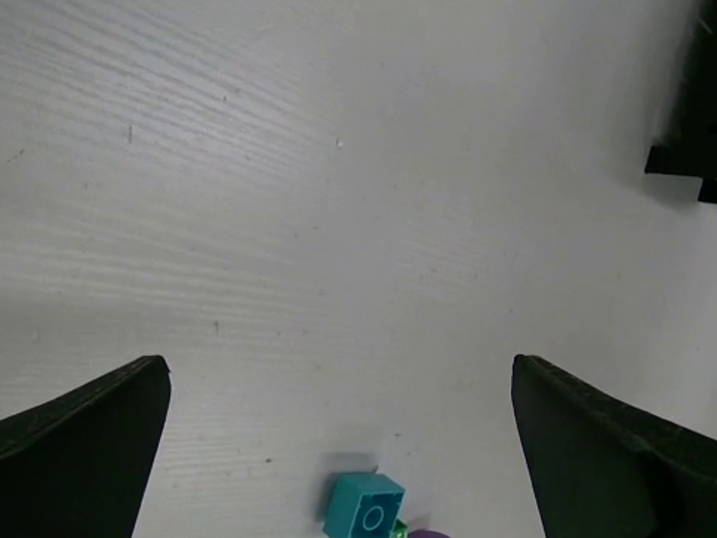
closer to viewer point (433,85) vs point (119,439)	Point (119,439).
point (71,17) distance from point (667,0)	37.1 centimeters.
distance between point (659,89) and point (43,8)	38.3 centimeters.
